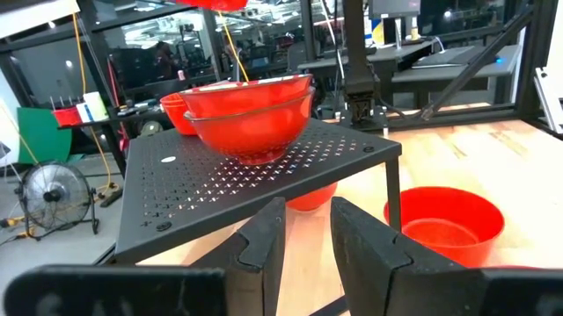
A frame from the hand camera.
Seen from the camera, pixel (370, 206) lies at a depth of 18 inches.
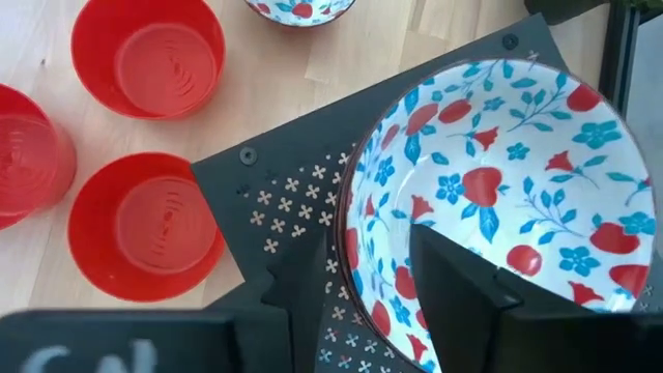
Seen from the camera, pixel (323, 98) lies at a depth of 14 inches.
